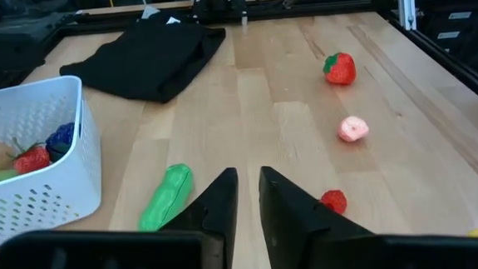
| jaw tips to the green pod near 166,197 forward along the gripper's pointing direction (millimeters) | 115 |
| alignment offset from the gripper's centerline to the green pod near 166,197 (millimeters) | left 64, down 85 |
